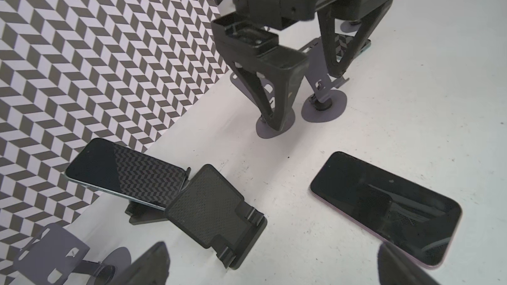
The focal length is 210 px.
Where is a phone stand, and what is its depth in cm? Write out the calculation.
Location: (209, 211)
Opposite edges: (185, 188), (252, 246)
Size in pixels = sqrt((252 - 185)^2 + (246 - 188)^2) = 89 px
Actual size: about 10.8 cm
Depth = focal length * actual size / size in pixels = 210 * 10.8 / 89 = 25.5 cm
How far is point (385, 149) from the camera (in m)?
0.281
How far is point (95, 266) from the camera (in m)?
0.333
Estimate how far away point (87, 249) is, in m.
0.296
